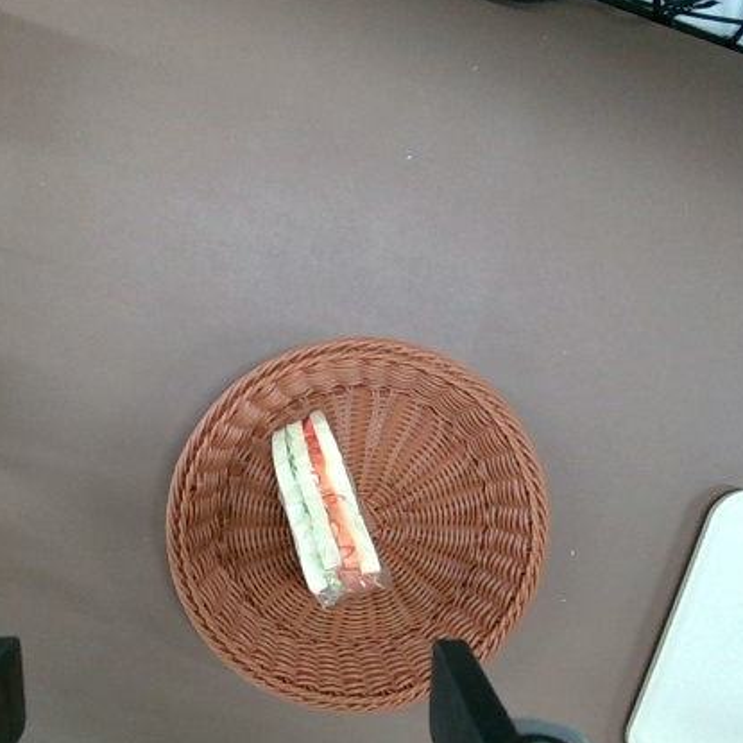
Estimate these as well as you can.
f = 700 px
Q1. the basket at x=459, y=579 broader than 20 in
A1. No

